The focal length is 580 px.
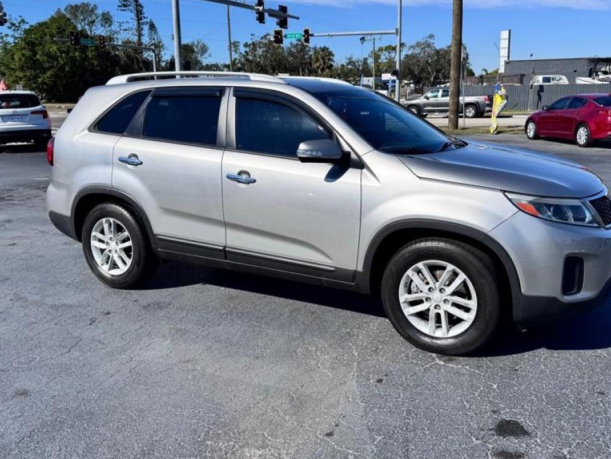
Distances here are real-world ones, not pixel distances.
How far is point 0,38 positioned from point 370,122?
79025 millimetres

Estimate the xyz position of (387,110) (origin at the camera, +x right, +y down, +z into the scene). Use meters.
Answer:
(0.67, -0.97, 4.70)

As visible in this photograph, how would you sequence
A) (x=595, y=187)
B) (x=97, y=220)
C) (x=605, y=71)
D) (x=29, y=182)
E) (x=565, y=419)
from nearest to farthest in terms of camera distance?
(x=565, y=419) → (x=595, y=187) → (x=97, y=220) → (x=29, y=182) → (x=605, y=71)

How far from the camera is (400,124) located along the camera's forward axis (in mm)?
4523

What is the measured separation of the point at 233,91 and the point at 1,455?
111 inches

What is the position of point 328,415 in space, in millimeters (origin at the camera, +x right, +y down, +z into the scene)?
(126, 1001, 3160)

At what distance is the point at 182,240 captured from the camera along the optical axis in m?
4.63

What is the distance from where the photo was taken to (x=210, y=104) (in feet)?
15.0

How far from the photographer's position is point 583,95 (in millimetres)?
17076

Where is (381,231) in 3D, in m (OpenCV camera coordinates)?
(0.49, 0.01, 3.75)

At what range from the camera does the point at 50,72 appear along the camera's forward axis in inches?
2543

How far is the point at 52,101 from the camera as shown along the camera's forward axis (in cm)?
6762

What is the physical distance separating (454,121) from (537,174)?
64.8ft

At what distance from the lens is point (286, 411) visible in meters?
3.21

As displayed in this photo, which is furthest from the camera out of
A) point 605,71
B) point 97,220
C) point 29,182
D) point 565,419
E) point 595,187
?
point 605,71

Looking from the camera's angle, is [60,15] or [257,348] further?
[60,15]

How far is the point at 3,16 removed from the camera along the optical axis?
104 feet

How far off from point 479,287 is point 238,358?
1.60m

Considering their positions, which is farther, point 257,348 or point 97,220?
point 97,220

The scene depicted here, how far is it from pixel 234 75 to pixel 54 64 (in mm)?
68118

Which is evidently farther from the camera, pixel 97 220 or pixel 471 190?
pixel 97 220

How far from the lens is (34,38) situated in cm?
6432

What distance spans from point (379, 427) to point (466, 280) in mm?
1099
